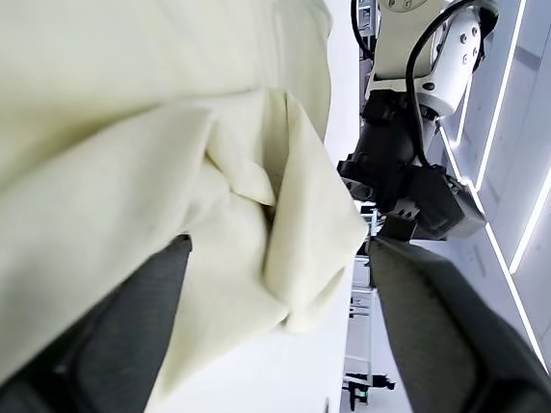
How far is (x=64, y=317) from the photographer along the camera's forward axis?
0.233ft

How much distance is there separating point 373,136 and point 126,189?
221 mm

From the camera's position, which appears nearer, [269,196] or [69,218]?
[69,218]

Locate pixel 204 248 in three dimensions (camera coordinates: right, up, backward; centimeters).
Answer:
(-3.1, -1.8, -12.6)

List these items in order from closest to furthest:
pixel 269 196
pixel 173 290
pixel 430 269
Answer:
pixel 430 269, pixel 173 290, pixel 269 196

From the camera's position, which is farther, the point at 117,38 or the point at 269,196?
the point at 269,196

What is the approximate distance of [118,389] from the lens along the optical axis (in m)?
0.071

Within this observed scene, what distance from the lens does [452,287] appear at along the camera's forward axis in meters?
0.061

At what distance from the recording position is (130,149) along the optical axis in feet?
0.301

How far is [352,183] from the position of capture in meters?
0.252

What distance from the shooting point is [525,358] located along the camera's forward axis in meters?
0.046

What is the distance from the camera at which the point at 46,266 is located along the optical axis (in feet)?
0.236

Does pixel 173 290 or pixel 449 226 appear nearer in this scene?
pixel 173 290

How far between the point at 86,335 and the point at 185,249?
0.112ft

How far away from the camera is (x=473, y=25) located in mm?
249

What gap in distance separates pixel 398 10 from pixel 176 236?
0.282 metres

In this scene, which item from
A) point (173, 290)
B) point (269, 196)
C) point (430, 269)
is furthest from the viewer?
point (269, 196)

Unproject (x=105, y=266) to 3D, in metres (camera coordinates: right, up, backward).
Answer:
(-0.046, -0.016, -0.080)

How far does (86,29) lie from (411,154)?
231 mm

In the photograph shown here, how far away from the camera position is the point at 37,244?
0.071 metres

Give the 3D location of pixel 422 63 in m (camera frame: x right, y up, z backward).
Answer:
(0.125, 0.122, -0.255)

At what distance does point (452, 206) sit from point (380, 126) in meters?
0.091

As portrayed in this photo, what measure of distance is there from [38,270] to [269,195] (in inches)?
4.46
